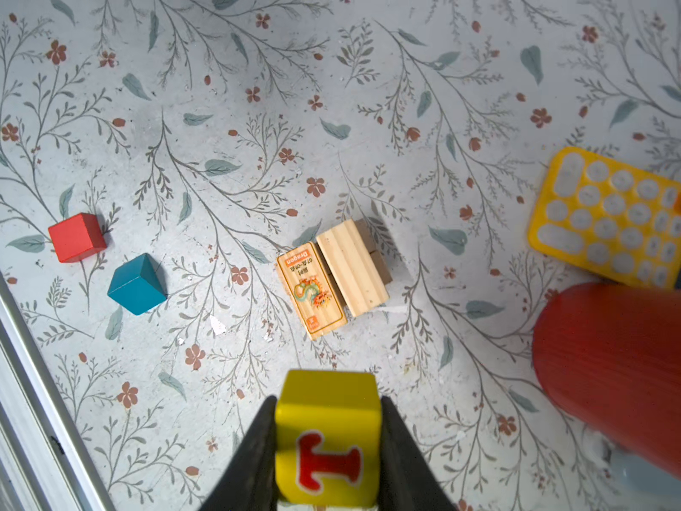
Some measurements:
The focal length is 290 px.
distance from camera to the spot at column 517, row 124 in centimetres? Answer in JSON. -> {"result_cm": 25.0}
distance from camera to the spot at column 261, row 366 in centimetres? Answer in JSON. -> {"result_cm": 24.0}
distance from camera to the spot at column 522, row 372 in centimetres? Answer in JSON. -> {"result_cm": 24.5}
